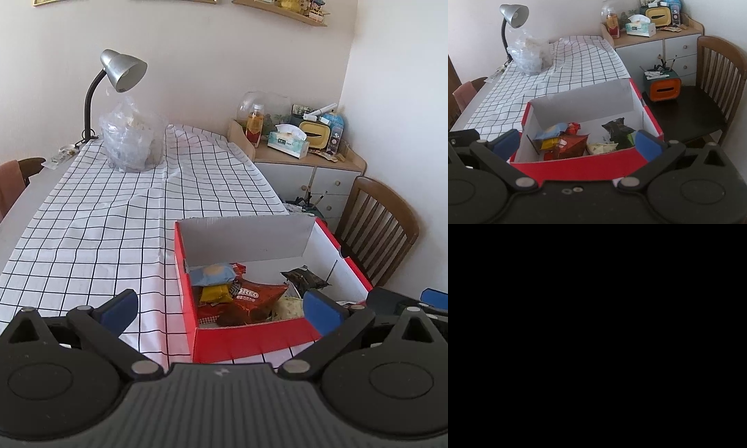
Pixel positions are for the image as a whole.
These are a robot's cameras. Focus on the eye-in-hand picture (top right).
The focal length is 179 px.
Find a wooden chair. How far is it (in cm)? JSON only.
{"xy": [721, 79], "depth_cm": 76.4}
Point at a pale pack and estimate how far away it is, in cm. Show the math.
Position in the image: (601, 147)
Edge pixels: (587, 149), (616, 147)
Size in the image = sqrt((616 - 587)^2 + (149 - 147)^2) = 29 px
Physical size ≈ 6.0 cm
Distance = focal length * physical size / size in the image = 179 * 6.0 / 29 = 37.0 cm
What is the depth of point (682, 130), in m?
0.743
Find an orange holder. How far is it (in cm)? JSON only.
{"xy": [663, 87], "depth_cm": 86.9}
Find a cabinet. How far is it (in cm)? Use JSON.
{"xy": [659, 46], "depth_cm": 92.2}
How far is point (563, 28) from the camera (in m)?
1.201
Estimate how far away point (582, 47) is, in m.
1.017
